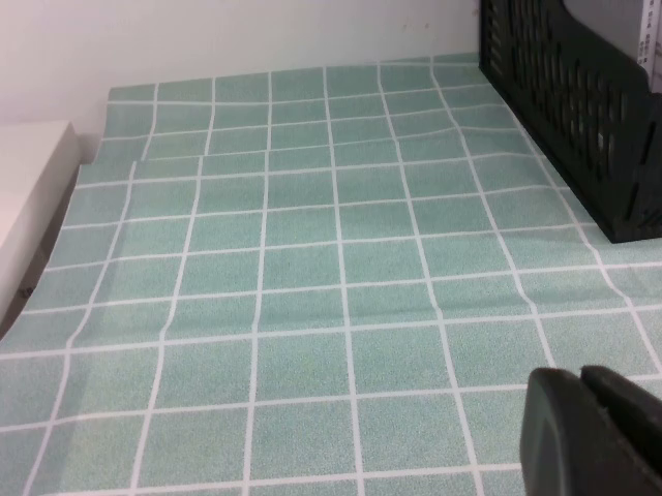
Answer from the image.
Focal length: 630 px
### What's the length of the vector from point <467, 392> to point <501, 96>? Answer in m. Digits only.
0.312

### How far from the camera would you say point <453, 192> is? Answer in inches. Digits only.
16.8

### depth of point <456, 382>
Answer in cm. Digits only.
30.4

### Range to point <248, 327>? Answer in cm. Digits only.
34.2

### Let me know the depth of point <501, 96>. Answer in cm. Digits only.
52.9

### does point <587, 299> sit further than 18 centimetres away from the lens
yes

